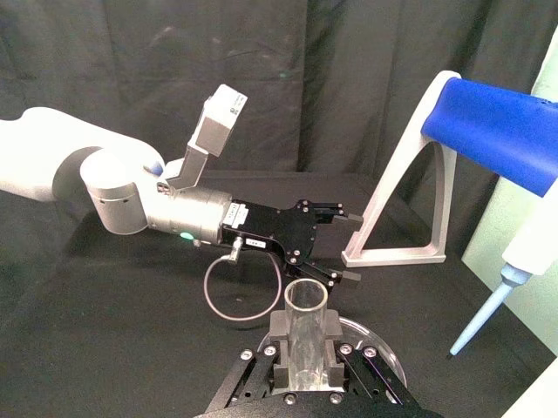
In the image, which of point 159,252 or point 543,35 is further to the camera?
point 543,35

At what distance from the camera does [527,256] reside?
0.796ft

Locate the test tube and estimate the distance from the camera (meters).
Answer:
[306,327], 0.135 meters

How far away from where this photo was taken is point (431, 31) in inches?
26.80

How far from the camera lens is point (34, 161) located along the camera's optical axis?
1.146 ft

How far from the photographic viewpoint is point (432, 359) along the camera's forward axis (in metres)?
0.38

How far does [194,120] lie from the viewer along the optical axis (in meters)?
0.74

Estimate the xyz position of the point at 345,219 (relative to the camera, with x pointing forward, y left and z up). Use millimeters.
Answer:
(389, -76, -10)

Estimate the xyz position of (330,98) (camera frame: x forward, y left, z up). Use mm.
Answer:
(744, -114, 241)

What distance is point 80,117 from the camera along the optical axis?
0.73 metres

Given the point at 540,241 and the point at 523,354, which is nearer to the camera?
the point at 540,241

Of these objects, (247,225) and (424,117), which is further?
(424,117)

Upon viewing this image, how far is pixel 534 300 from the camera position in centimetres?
73.9

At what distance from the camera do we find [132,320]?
38.7 cm

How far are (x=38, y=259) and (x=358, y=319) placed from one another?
0.88 metres

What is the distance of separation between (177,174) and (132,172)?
2.44 inches

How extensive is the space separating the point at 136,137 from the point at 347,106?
46.9 centimetres

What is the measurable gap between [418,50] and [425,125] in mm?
379
